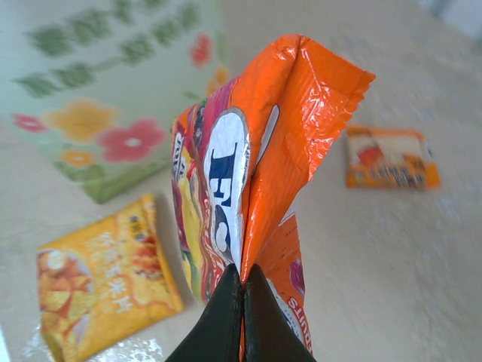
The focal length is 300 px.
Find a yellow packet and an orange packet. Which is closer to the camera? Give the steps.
Yellow packet: at (108, 286), depth ≈ 30.2 cm
Orange packet: at (248, 146), depth ≈ 8.0 cm
Depths: 8.0 < 30.2
Answer: orange packet
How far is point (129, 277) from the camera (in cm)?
30.3
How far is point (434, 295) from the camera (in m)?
0.29
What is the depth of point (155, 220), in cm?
34.8
